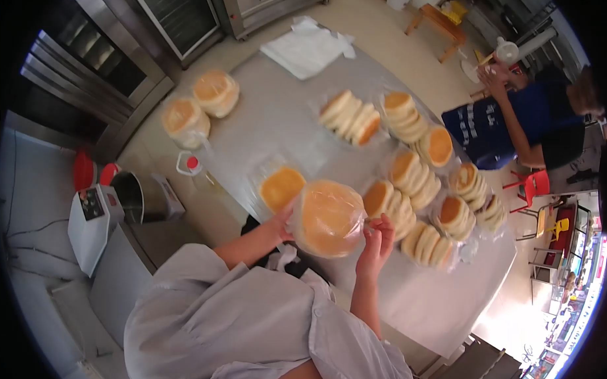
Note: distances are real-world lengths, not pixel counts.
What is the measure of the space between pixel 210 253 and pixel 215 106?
44.8 cm

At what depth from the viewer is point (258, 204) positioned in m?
0.584

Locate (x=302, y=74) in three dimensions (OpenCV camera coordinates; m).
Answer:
(-0.006, -0.417, 0.648)

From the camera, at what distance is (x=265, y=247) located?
44.0 centimetres

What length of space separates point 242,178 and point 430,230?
2.145ft

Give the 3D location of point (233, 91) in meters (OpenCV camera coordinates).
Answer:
(-0.228, -0.316, 0.565)

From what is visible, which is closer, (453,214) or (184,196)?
(453,214)

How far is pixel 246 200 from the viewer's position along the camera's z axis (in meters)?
0.598

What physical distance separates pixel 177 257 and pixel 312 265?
475 mm

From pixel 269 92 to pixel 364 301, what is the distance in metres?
0.682

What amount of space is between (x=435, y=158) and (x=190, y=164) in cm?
107.0

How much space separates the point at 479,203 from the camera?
1.852ft

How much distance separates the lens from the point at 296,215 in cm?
39.9

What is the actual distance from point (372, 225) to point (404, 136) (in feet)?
1.273

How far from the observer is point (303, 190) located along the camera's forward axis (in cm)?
39.0

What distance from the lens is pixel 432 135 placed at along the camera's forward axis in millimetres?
571

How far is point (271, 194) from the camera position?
0.583 metres

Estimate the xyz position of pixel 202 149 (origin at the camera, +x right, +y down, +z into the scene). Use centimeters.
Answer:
(-34.2, -13.5, 60.9)

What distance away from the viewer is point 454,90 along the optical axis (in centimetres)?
228.0
